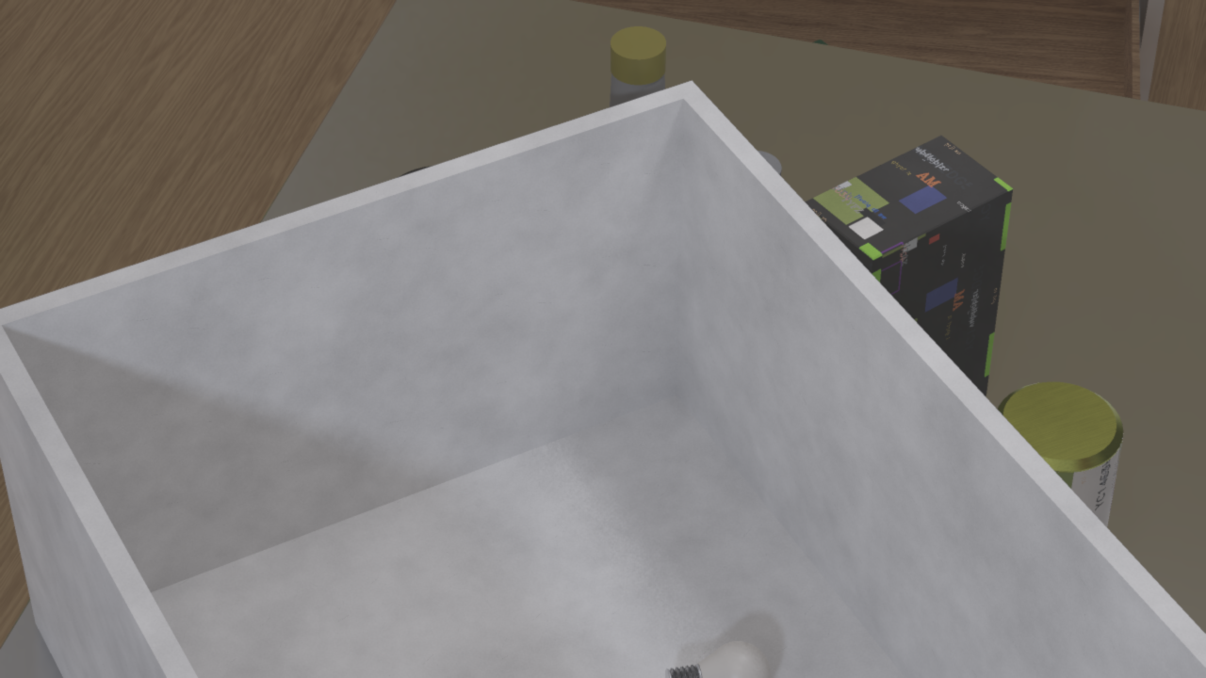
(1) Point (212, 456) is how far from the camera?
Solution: 4.7 feet
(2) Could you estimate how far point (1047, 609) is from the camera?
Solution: 4.1 feet
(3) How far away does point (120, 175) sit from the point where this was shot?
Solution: 10.1 feet
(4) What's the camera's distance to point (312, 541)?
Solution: 4.9 feet
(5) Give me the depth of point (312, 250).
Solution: 4.5 feet
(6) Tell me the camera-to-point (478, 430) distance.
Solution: 5.0 feet
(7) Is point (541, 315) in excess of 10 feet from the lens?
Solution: no
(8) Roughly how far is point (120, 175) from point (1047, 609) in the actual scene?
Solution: 6.6 feet
